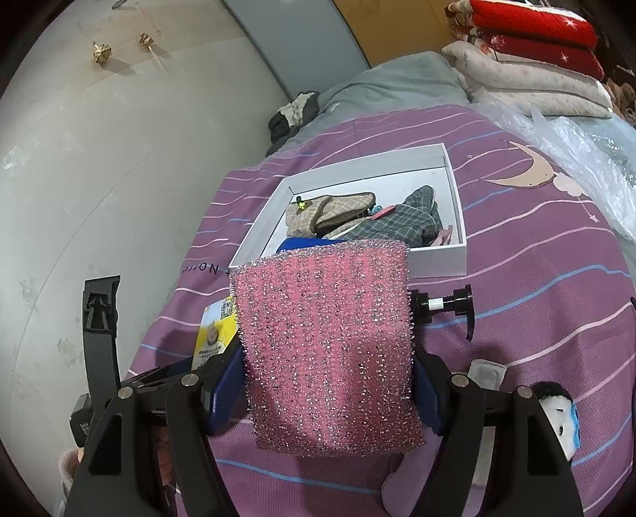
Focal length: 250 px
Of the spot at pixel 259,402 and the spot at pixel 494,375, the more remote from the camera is the spot at pixel 494,375.
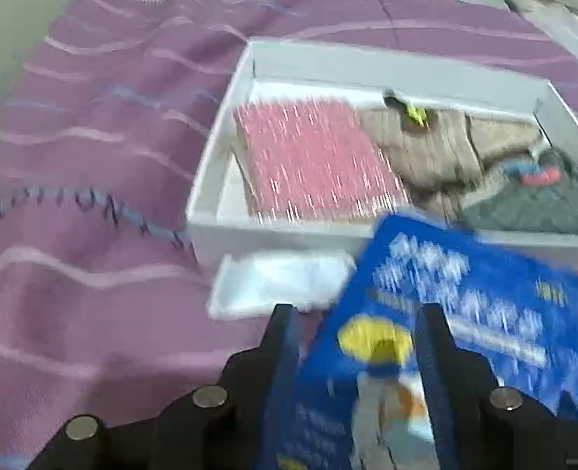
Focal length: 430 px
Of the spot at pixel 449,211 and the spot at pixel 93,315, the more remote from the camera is the spot at pixel 449,211.
